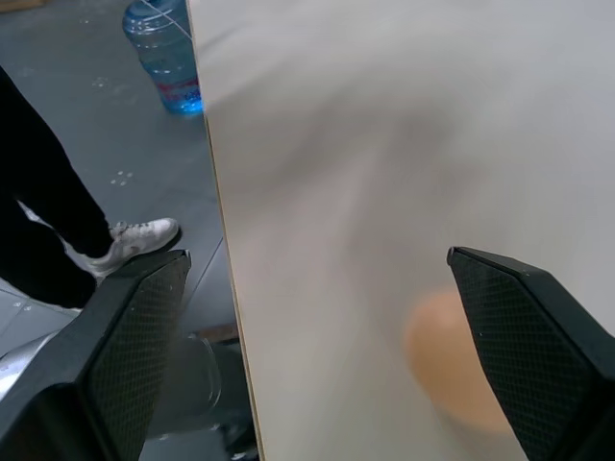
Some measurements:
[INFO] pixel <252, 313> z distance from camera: 16.8 centimetres
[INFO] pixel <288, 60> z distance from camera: 27.3 centimetres
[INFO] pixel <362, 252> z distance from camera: 17.7 centimetres
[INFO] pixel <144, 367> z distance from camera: 7.2 centimetres
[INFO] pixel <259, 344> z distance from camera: 15.9 centimetres
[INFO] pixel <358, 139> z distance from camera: 21.9 centimetres
